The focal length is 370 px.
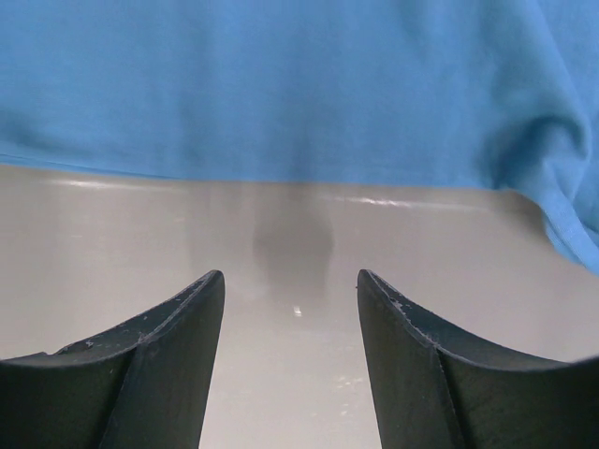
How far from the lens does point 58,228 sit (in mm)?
168

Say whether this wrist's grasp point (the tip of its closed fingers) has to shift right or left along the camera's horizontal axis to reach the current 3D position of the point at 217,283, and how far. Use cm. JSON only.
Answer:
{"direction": "left", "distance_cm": 2.6}

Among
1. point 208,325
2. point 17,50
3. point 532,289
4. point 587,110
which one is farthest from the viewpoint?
point 532,289

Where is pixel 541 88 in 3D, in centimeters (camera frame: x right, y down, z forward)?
(10.1, -5.8, 15.1)

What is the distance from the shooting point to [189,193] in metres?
0.167

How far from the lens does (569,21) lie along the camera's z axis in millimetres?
152

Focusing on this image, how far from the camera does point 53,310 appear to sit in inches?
7.11

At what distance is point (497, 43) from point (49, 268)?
22.5cm

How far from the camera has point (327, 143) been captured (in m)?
0.162

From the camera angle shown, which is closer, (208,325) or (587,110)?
(208,325)

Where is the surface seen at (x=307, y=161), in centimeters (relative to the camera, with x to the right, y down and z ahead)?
(0.4, -3.0, 16.4)

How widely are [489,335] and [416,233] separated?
79mm

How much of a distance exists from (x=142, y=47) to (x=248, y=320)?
5.24 inches

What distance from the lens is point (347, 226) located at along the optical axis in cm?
17.7

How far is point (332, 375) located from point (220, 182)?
12.3 cm

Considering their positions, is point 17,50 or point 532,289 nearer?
point 17,50

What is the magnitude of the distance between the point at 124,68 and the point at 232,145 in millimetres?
52

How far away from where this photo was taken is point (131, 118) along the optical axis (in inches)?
6.03

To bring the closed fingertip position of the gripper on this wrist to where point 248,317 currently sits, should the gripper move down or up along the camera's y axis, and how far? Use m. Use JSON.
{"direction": "down", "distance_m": 0.026}

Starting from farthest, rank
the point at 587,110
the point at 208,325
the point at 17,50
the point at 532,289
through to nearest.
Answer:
the point at 532,289
the point at 587,110
the point at 17,50
the point at 208,325

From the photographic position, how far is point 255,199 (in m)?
0.170

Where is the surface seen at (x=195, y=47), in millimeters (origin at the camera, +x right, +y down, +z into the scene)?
(-42, -72, 146)

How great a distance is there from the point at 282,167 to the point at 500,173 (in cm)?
10.0

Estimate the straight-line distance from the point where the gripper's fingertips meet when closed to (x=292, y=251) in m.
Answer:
0.031

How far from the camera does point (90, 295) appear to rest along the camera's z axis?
17.9 cm

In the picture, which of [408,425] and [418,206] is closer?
[408,425]

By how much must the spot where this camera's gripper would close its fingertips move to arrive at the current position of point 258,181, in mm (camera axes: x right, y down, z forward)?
(-15, -41, 17)
